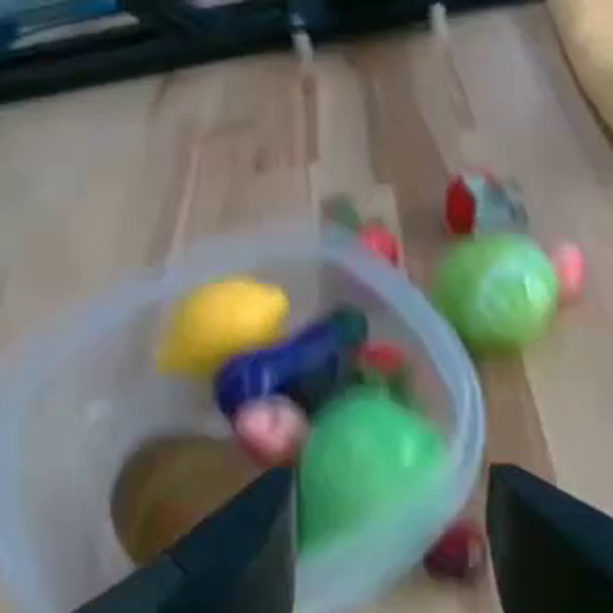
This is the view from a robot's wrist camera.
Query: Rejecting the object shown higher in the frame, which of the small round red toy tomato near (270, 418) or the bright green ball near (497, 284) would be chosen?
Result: the small round red toy tomato
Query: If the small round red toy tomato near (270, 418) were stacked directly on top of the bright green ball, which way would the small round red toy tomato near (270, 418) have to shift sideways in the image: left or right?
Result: right
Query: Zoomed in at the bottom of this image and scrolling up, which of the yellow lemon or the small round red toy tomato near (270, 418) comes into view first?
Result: the small round red toy tomato
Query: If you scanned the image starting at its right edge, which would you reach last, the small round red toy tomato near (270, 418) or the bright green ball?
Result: the small round red toy tomato
